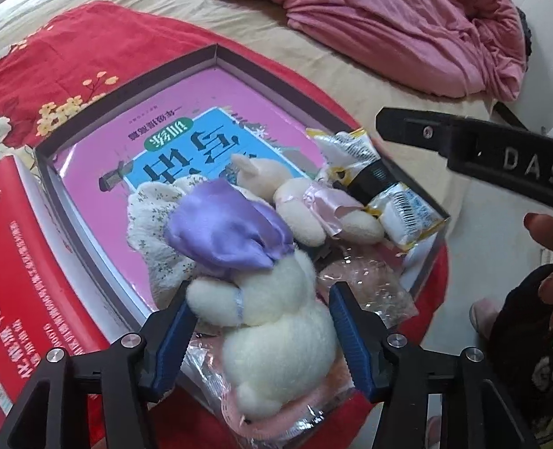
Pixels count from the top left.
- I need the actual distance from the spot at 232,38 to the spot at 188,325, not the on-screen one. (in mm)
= 393
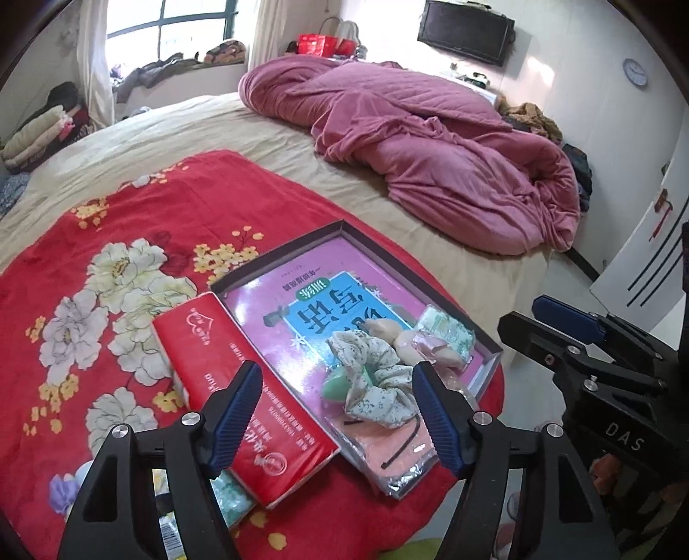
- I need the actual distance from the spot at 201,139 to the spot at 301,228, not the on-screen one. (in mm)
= 594
